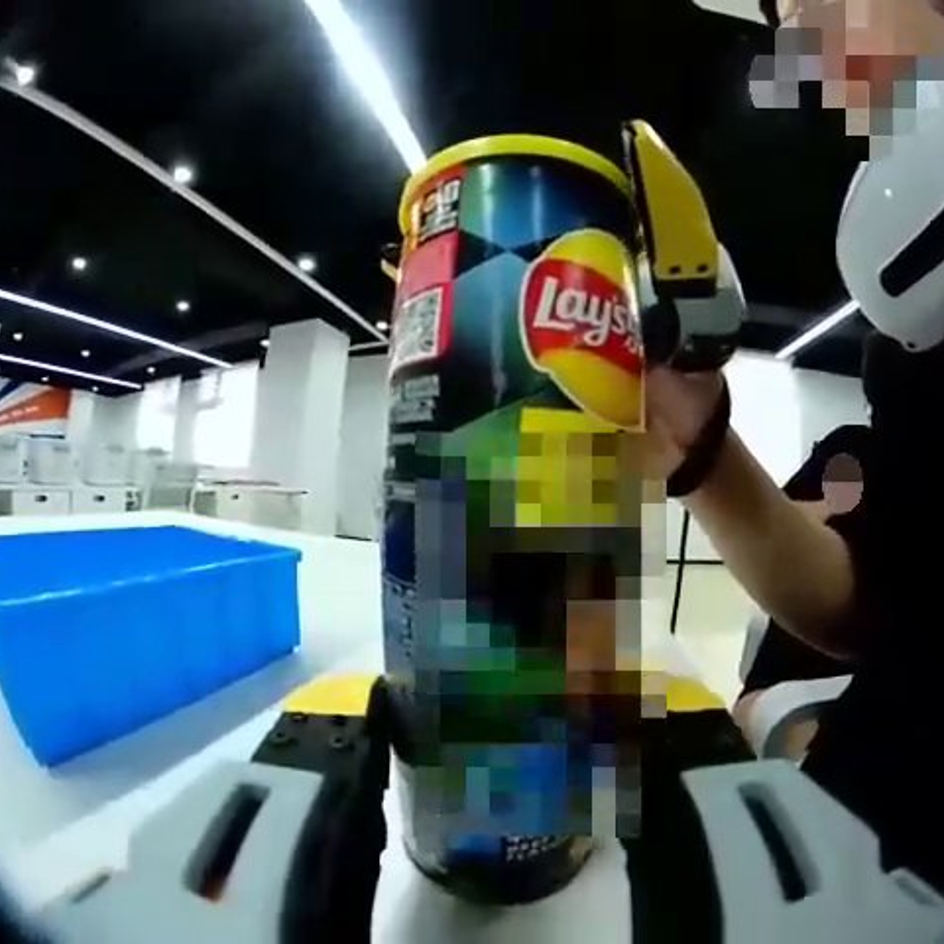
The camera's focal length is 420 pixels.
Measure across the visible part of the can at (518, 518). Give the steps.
True size ≈ 5.1 cm
Edges: (387, 515), (638, 522)
Size in the image = √((638 - 387)² + (522 - 515)²) = 251 px
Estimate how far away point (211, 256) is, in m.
2.658
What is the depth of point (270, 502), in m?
3.308
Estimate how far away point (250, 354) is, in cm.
463.0
